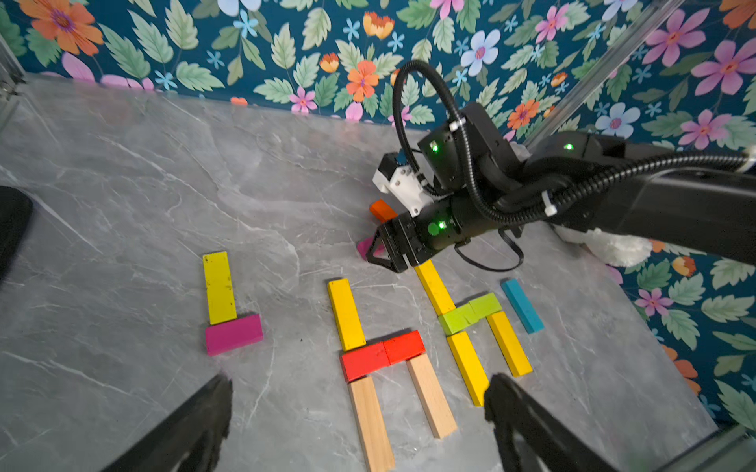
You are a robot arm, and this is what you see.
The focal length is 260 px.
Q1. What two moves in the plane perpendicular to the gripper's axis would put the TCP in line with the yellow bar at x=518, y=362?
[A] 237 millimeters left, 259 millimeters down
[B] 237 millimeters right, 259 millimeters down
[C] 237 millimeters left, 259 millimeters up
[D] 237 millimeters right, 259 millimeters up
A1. [B] 237 millimeters right, 259 millimeters down

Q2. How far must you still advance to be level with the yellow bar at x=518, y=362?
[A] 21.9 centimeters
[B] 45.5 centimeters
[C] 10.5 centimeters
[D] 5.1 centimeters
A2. [A] 21.9 centimeters

